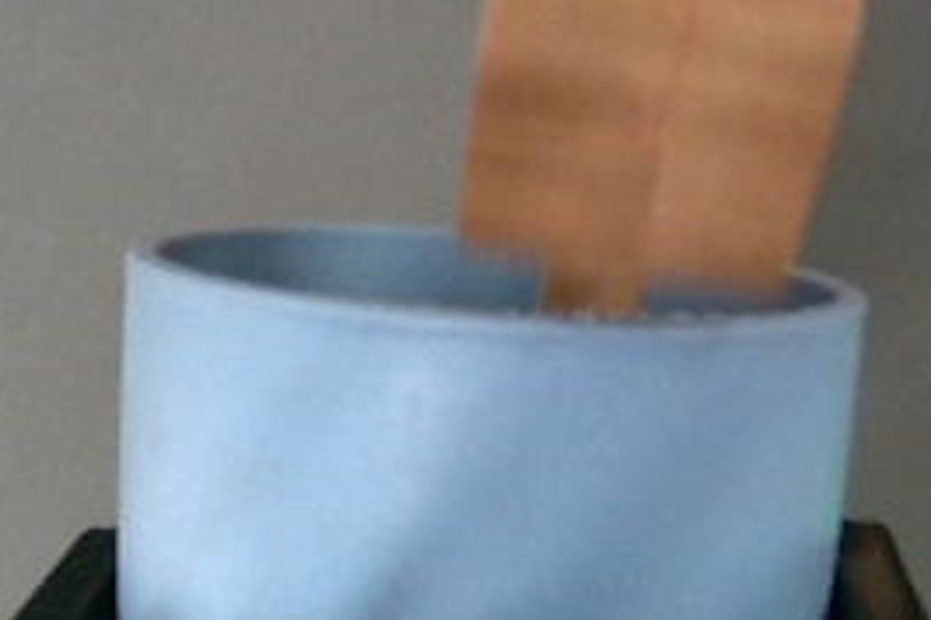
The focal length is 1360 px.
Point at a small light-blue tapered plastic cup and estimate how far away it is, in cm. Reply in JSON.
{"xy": [477, 565], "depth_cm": 10.5}
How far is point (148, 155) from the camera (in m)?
0.492
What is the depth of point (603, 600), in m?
0.107
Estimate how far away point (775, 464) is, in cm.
11.4
